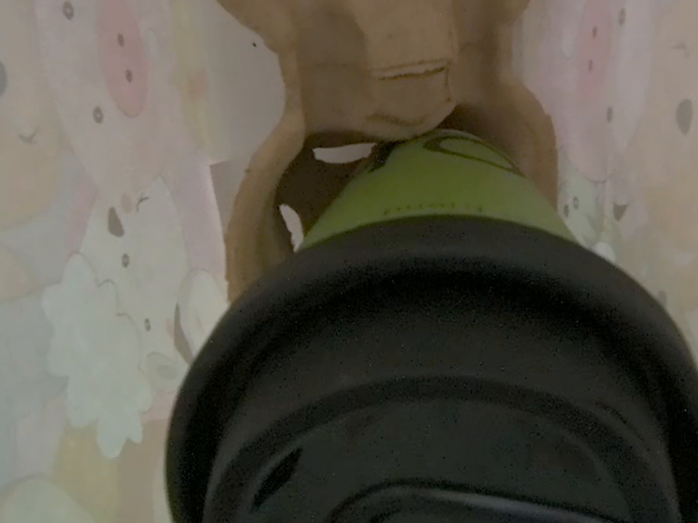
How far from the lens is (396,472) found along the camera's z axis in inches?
3.00

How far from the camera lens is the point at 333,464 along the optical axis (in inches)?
3.03

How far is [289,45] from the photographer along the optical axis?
0.13 m

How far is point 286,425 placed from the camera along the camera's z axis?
7.5 cm

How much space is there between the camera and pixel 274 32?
130 millimetres
